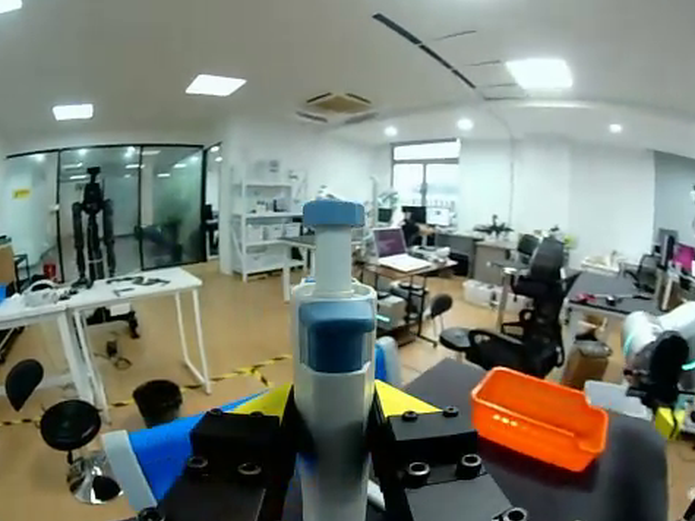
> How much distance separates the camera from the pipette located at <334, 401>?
0.08 m
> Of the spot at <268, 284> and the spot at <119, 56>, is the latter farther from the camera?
no
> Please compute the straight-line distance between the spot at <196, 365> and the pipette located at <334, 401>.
2.39 m
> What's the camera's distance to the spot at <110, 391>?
1.49 m
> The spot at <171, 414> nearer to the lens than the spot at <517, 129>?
yes
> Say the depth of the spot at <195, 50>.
2.12 m
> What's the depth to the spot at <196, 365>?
2.05 m
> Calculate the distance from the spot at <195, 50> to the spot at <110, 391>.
2.90 m
